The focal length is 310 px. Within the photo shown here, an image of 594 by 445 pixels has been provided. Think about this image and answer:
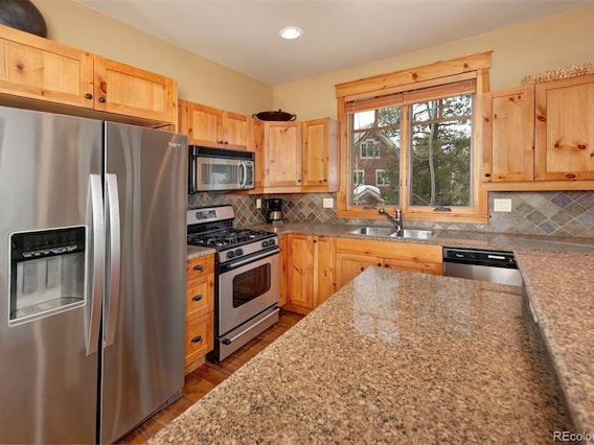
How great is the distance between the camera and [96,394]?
4.99ft

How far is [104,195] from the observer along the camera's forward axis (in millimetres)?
1491

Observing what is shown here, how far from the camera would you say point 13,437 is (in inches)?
49.6

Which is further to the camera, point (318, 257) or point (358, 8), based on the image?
point (318, 257)

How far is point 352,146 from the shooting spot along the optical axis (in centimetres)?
362

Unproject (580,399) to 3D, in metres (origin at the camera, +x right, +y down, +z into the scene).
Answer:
(0.46, 0.29, 0.52)

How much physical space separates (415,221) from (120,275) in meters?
2.66

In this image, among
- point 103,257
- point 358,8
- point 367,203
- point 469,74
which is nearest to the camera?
point 103,257

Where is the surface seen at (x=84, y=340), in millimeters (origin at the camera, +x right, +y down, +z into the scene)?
(-1005, 555, 1449)

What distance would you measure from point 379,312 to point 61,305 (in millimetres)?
1383

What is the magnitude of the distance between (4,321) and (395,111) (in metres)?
3.45

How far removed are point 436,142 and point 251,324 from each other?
2.47 metres

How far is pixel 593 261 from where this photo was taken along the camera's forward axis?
4.69 feet

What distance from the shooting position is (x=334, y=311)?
3.65 feet

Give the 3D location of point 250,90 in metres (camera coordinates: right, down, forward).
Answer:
(-0.55, -1.57, 3.70)

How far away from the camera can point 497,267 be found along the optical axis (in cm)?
228

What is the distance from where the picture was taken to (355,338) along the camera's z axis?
3.00 feet

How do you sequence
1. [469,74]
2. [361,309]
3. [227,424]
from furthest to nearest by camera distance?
[469,74] → [361,309] → [227,424]

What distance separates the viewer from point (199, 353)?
229cm

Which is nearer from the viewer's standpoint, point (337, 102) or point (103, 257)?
point (103, 257)

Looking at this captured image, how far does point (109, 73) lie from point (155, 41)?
1.01 m

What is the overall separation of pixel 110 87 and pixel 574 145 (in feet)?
10.3

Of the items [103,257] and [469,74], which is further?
[469,74]
